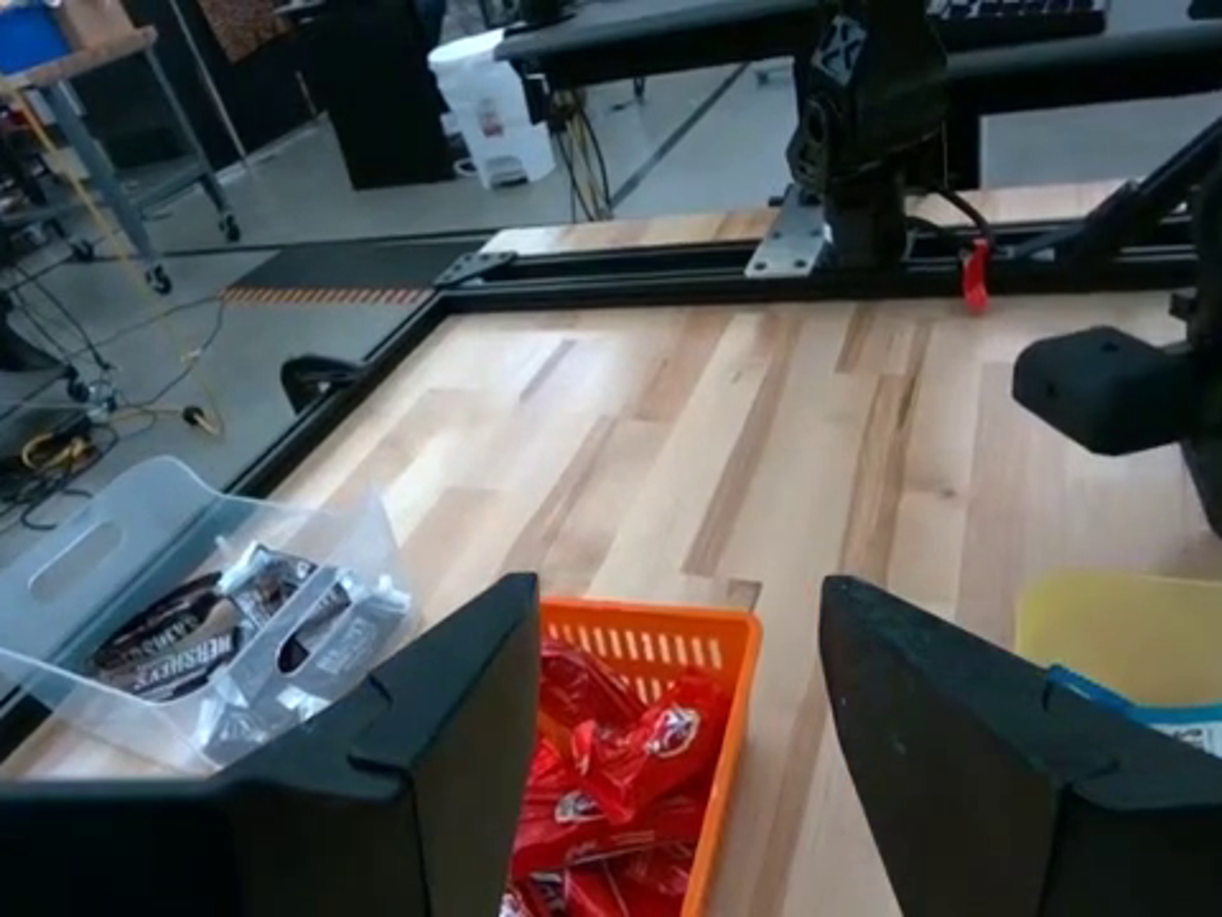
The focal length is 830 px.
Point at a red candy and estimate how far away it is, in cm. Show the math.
Location: (637, 762)
Opposite edges: (582, 784), (726, 714)
Apparent size = sqrt((726 - 582)**2 + (784 - 714)**2) = 160 px
Physical size ~ 5.8 cm
Distance from the camera = focal length * physical size / apparent size = 830 * 5.8 / 160 = 30.1 cm
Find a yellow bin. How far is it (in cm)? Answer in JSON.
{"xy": [1187, 640], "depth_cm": 27.6}
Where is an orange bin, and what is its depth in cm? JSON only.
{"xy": [647, 638], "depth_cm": 33.1}
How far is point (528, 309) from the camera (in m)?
0.715
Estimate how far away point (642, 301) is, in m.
0.670
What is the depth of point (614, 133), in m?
4.249
